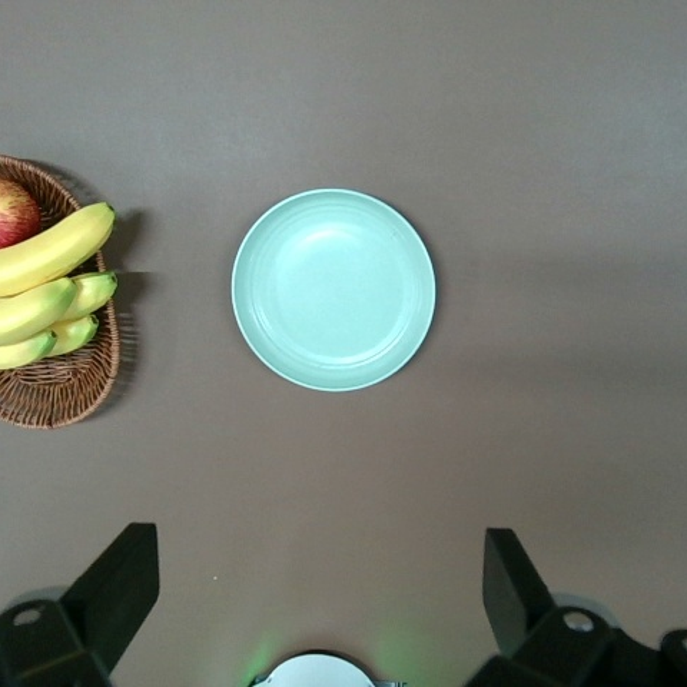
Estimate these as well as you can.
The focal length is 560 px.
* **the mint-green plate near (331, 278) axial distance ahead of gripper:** 0.40 m.
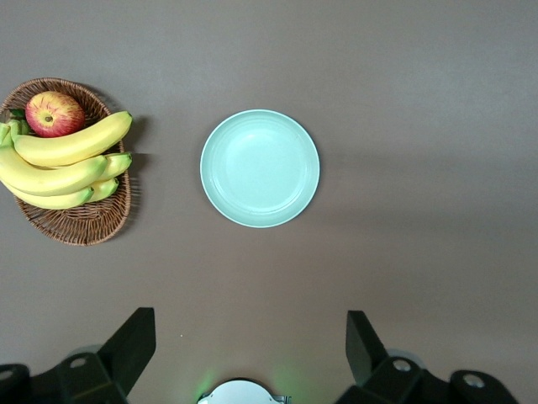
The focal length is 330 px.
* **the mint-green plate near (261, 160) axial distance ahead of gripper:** 0.41 m.
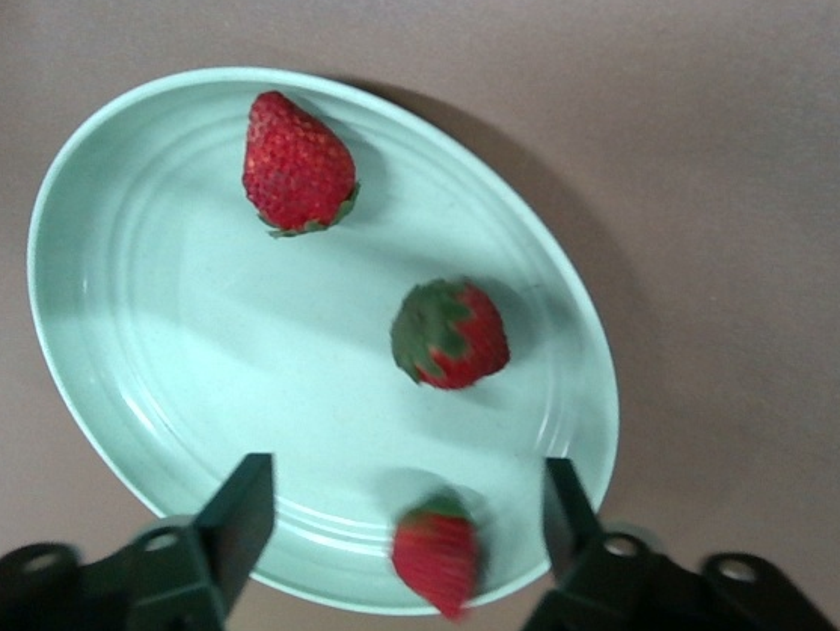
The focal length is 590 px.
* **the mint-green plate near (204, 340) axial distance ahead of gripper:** 0.06 m.
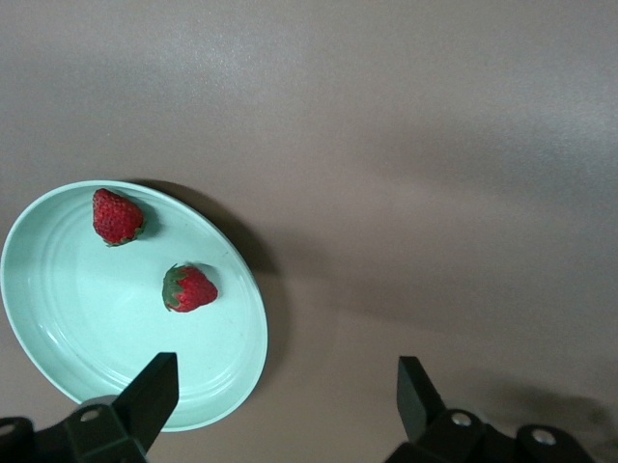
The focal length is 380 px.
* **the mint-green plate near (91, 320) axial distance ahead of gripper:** 0.13 m.
